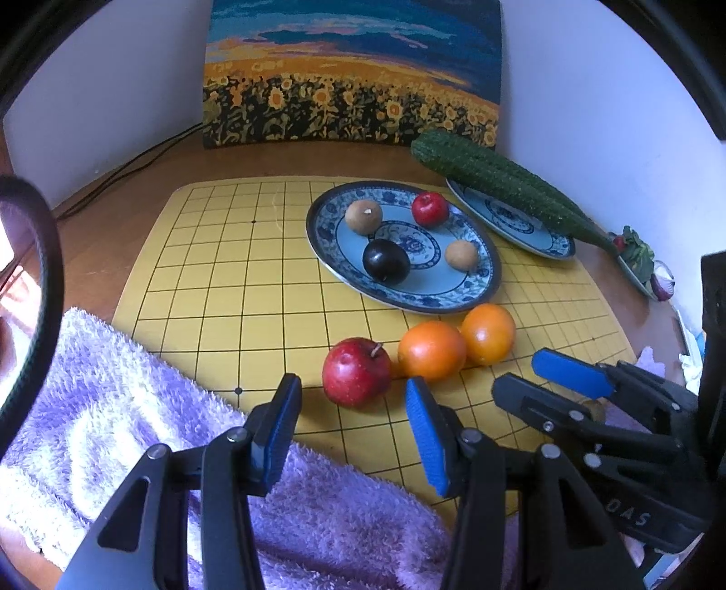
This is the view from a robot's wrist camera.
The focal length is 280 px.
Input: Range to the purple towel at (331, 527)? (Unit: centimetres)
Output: 8.4 cm
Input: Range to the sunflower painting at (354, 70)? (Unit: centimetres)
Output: 28.4 cm
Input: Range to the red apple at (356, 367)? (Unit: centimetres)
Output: 10.9 cm
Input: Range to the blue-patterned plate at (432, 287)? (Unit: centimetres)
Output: 17.6 cm
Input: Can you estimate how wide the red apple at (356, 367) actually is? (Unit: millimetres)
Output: 29 mm
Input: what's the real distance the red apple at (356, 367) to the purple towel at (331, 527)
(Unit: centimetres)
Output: 6.8 cm
